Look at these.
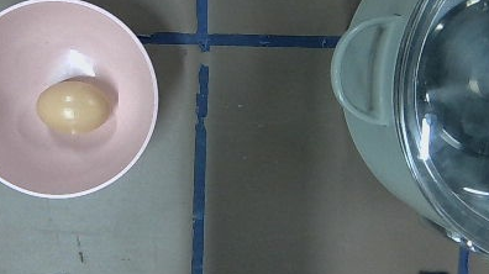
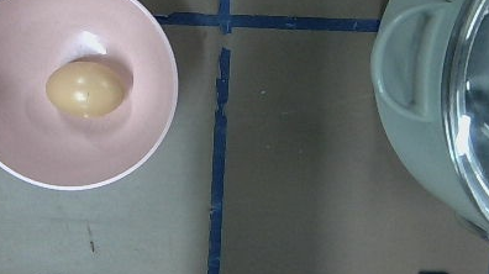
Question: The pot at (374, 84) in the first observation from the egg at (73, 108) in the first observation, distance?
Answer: 0.225 m.

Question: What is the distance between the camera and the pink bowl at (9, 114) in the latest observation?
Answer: 0.431 m.

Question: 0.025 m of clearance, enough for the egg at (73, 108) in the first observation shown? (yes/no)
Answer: No.

